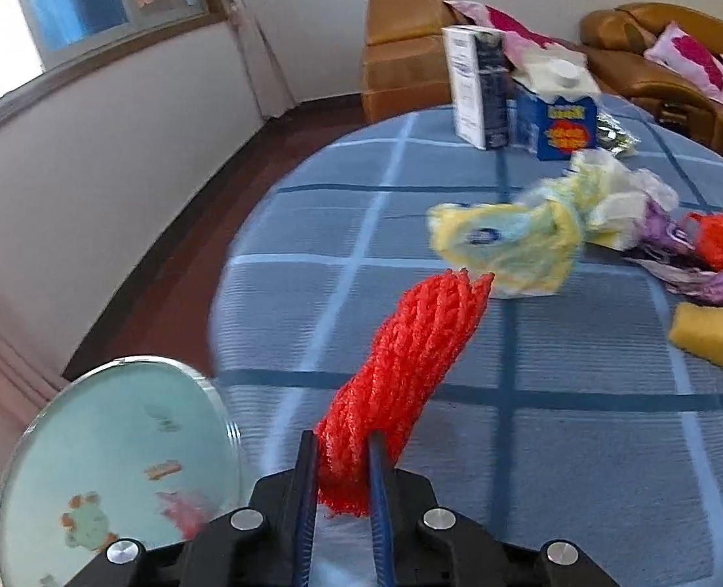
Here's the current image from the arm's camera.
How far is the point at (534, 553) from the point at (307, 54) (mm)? 2703
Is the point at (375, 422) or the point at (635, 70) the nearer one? point at (375, 422)
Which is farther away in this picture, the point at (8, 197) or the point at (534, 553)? point at (8, 197)
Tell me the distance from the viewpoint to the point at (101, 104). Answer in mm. 1150
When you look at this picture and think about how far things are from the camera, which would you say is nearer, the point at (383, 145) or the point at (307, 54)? point at (383, 145)
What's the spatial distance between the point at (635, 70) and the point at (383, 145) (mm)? 1753
